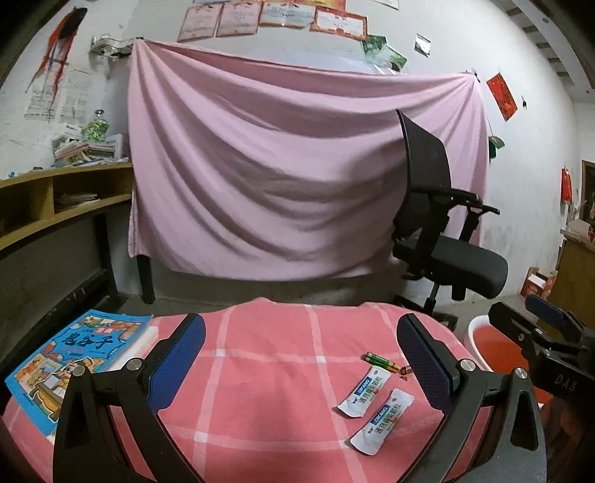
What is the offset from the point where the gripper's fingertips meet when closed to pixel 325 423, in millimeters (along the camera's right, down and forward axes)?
(22, 102, 12)

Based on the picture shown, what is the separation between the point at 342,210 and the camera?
94.7 centimetres

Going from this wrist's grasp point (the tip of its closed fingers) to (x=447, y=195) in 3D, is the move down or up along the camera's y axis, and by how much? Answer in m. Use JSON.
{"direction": "up", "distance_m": 0.184}

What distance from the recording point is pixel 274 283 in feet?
3.49

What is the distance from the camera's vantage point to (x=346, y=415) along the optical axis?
0.496 feet

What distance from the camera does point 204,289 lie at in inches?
40.23

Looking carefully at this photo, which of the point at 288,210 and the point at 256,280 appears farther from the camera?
the point at 256,280

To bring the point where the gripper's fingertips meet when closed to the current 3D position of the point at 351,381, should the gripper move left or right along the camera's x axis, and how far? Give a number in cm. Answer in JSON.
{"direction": "right", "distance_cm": 5.1}

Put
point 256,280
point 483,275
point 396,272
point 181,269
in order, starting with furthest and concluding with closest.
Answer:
point 396,272 → point 256,280 → point 181,269 → point 483,275

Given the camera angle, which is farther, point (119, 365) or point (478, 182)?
point (478, 182)

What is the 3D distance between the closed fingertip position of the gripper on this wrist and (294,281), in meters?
0.96

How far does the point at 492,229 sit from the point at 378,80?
1.20m

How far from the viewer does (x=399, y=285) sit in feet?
3.86

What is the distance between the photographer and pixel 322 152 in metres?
0.86

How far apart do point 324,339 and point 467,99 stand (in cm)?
144.0

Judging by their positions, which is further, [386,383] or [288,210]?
[288,210]

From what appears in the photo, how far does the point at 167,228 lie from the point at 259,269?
0.42m

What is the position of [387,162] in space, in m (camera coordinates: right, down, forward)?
(0.390, -0.385, 0.893)

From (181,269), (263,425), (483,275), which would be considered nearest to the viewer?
(263,425)

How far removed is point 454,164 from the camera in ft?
3.03

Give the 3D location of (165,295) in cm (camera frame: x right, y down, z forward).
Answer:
(-68.4, 22.8, 102.3)

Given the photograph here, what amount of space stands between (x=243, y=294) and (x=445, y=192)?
929 mm

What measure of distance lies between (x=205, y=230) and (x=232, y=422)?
2.739 ft

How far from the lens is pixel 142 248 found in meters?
0.84

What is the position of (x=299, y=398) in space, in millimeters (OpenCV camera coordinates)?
(1, 127, 168)

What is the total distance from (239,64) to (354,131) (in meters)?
0.57

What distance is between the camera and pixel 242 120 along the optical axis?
2.594 ft
